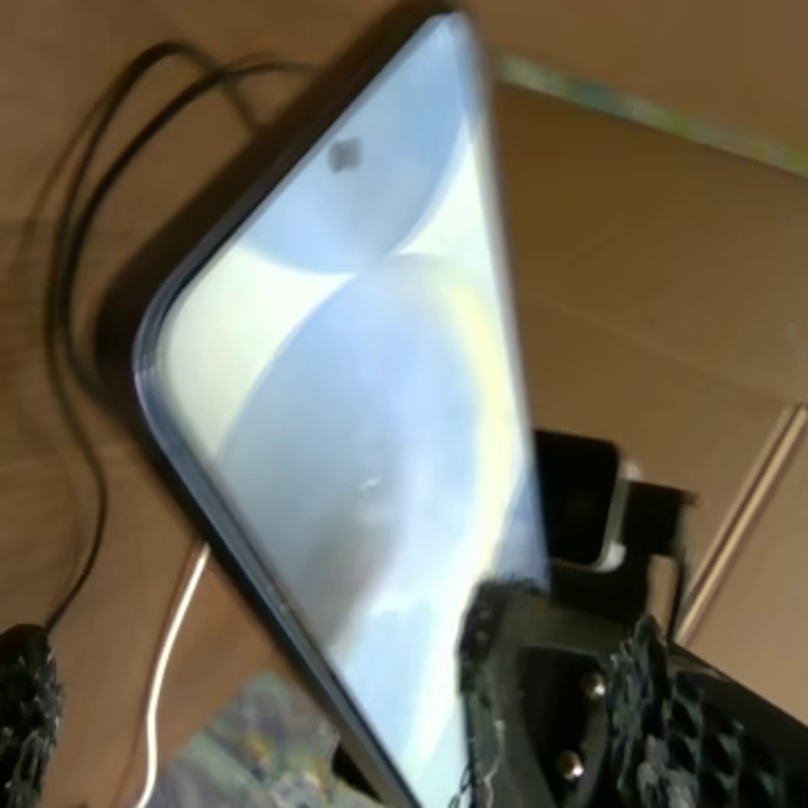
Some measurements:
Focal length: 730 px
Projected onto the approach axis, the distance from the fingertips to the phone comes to 1.1 cm.
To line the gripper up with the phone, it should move 0.4 cm left and 3.9 cm up.
